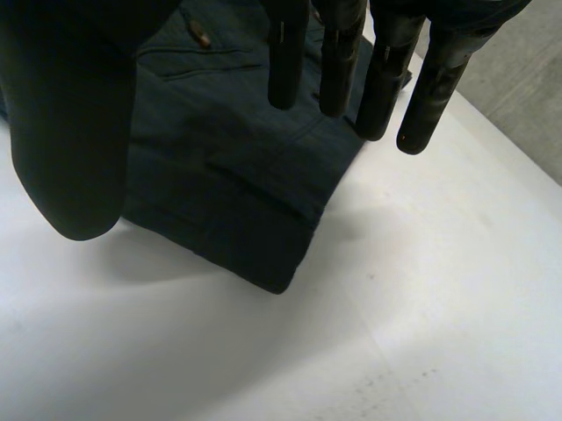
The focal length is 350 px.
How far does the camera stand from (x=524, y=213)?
0.403 m

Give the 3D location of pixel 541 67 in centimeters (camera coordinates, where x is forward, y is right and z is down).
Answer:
(53.7, 41.3, -21.9)

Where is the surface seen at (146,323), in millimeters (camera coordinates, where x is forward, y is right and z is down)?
(167, -64, 56)

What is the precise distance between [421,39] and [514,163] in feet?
1.067

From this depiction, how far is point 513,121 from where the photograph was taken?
0.571 meters

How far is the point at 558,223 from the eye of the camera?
0.438m

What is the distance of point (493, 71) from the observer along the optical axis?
1.931 feet

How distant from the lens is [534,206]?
43.5 centimetres

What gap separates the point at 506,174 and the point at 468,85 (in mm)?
243

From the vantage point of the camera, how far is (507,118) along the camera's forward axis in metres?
0.576

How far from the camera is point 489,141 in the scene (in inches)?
20.68

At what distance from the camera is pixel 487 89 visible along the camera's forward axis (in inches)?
23.50

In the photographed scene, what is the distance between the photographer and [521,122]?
56.2cm

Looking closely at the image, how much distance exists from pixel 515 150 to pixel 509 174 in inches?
4.15

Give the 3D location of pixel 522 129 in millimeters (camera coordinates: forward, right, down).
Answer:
(563, 401, -129)
